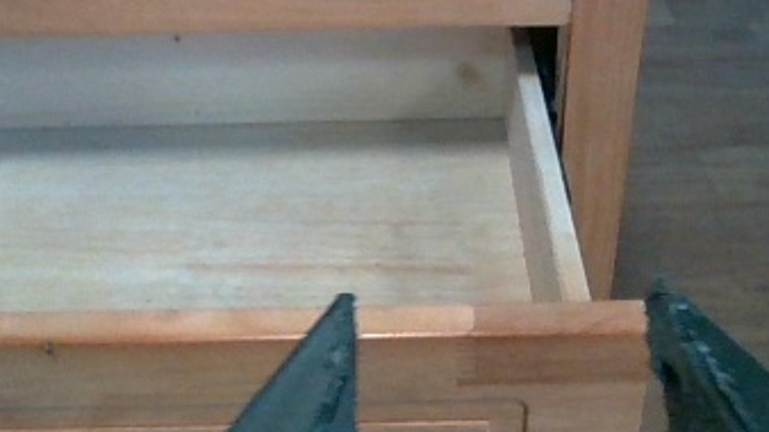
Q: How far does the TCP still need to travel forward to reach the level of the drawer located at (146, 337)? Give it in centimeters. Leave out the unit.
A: 13.0
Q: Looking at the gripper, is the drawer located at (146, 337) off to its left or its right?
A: left
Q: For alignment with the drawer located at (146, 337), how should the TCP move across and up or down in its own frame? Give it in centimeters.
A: left by 9.2, then down by 12.9
